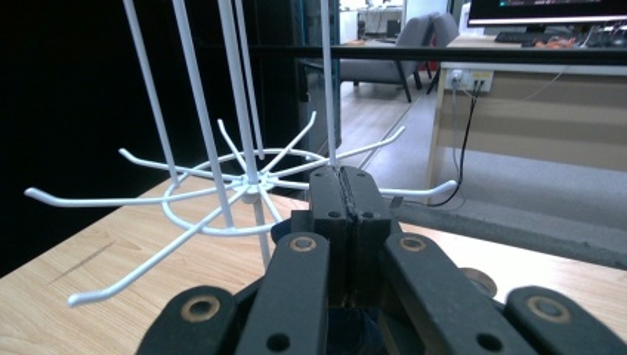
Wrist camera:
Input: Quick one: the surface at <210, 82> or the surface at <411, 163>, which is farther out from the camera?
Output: The surface at <411, 163> is farther.
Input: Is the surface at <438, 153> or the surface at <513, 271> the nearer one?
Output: The surface at <513, 271> is in front.
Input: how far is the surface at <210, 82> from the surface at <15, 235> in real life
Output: Around 0.85 m, point to point.
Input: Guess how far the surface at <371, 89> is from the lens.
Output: 3.55 m, roughly.
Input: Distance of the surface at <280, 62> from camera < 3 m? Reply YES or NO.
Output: YES
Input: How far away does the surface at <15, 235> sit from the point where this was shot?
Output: It's about 0.94 m away.
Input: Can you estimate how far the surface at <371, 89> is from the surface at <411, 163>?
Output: Roughly 1.78 m.
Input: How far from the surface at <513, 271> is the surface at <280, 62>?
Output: They're about 1.19 m apart.
